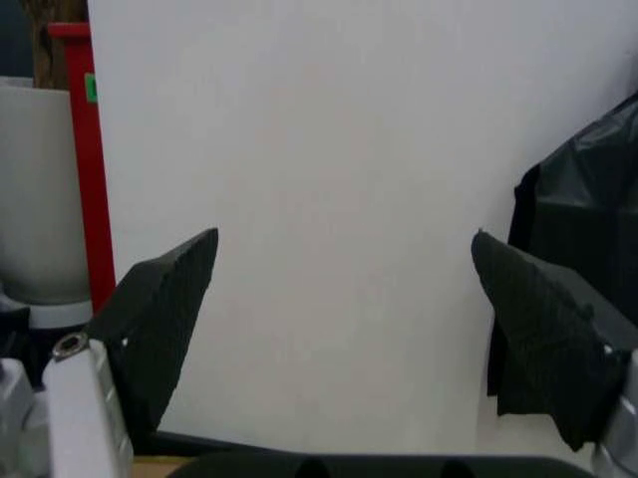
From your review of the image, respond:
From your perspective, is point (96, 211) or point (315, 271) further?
point (96, 211)

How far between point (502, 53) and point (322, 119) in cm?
24.0

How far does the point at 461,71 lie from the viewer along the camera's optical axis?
0.422 metres

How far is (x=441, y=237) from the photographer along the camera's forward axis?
47.3cm

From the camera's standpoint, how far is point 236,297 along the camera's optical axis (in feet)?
1.699

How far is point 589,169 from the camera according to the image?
39.6 centimetres

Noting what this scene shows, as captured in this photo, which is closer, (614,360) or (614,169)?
(614,360)

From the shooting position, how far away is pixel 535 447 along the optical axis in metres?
0.536

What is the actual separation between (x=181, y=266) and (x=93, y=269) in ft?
2.445

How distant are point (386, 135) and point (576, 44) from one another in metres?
0.247

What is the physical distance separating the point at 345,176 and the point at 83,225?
63.1 centimetres

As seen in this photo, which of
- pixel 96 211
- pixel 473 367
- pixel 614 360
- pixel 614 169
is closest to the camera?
pixel 614 360

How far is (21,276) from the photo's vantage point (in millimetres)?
731

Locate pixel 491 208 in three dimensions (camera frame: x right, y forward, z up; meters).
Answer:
(0.248, 0.459, 0.036)

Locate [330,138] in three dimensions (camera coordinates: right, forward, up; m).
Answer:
(0.019, 0.454, 0.108)

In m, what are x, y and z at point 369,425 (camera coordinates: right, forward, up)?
(0.089, 0.552, -0.235)

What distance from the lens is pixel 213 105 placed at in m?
0.455

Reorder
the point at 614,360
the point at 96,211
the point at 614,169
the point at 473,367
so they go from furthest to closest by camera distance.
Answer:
the point at 96,211 → the point at 473,367 → the point at 614,169 → the point at 614,360

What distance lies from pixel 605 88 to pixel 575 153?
0.265ft

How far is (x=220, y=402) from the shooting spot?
56.5cm

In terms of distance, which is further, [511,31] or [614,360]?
[511,31]

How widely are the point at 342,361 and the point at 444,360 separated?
6.36 inches

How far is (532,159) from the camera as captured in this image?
440 millimetres
